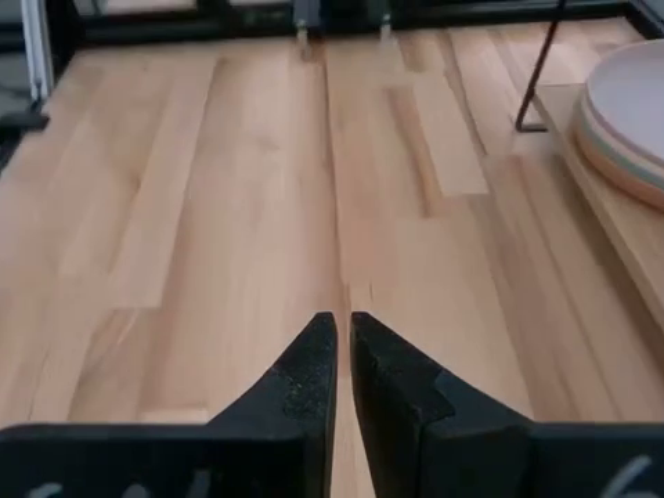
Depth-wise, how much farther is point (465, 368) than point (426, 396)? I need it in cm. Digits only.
23.6
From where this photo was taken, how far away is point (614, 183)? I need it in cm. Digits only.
33.5
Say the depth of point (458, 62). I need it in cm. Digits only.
53.6
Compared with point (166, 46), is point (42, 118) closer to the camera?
Yes
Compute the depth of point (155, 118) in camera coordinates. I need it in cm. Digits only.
47.9
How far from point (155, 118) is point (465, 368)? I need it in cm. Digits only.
39.9
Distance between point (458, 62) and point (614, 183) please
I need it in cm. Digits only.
27.0
